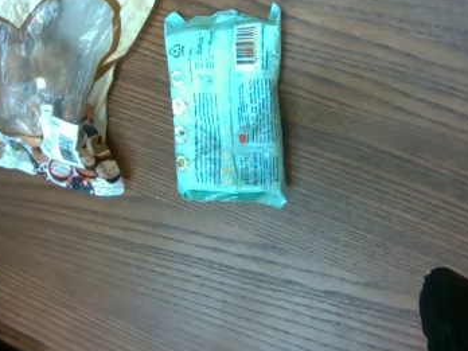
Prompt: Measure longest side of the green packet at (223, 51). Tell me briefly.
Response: Somewhere around 12.5cm.

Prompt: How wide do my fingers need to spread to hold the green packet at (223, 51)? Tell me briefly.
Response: The green packet at (223, 51): about 7.1cm.

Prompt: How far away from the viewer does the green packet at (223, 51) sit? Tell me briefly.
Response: Estimated at 27.2cm.

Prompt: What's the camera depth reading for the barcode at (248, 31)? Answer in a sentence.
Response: I'd estimate 26.9cm.

